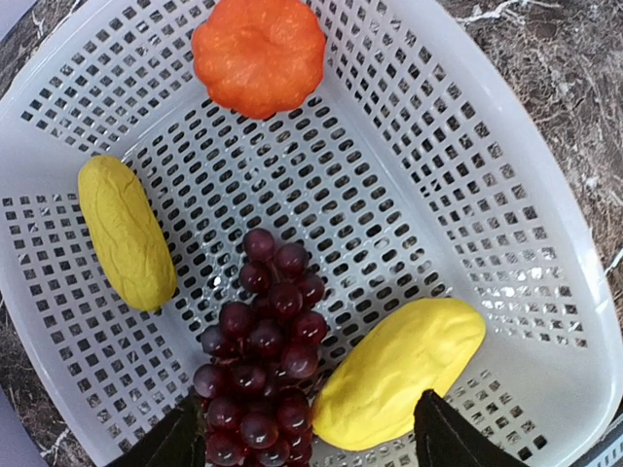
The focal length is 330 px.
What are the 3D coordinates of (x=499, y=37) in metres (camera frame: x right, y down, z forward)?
(0.159, -0.159, 0.205)

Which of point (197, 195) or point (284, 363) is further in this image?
point (197, 195)

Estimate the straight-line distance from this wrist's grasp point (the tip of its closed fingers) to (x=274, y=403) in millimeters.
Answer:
93

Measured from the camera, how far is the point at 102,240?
0.18 metres

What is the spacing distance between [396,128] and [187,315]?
0.19m

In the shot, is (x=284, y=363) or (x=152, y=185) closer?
(x=284, y=363)

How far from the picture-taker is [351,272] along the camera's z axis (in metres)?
0.21

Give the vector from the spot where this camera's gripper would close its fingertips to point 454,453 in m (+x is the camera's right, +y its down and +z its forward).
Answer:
(0.036, 0.002, -0.026)

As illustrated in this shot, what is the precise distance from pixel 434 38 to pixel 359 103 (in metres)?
0.08

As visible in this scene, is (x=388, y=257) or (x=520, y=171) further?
(x=388, y=257)

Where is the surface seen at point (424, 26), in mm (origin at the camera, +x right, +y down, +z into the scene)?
(50, -86, 113)

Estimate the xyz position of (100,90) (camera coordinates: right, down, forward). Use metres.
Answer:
(-0.133, -0.094, 0.177)

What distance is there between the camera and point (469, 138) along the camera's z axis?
13.5cm

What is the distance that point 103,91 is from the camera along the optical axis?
0.587 ft

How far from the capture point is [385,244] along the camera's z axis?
0.21m

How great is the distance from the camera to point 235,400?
16.6cm

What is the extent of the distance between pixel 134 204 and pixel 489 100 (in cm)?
20.4

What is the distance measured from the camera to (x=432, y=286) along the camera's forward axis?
207 millimetres

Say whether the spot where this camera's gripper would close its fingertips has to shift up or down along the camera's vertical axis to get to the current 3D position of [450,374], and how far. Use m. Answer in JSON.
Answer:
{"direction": "down", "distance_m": 0.023}

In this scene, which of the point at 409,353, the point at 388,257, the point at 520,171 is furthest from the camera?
the point at 388,257

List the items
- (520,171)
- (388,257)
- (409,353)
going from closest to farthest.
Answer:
(520,171)
(409,353)
(388,257)

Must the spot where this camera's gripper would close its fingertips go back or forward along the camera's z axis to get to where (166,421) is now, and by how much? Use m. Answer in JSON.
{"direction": "back", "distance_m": 0.018}

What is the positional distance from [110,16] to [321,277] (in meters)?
0.21

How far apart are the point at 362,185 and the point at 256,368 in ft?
0.42

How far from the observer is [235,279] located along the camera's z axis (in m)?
0.22

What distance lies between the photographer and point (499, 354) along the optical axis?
184 mm

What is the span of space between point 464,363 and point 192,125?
0.787ft
